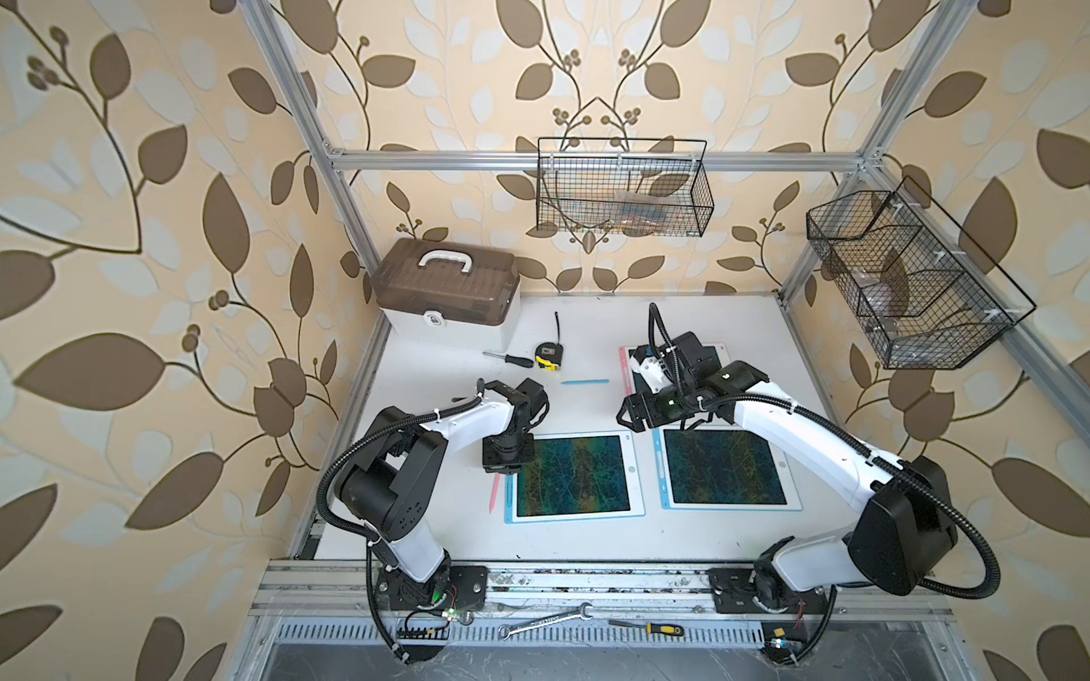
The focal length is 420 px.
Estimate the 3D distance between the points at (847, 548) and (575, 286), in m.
0.905
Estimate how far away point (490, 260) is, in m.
1.009
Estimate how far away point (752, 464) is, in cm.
90.4
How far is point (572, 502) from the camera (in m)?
0.857
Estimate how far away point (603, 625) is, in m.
0.727
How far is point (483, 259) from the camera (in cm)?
101.7
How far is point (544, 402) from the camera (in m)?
0.801
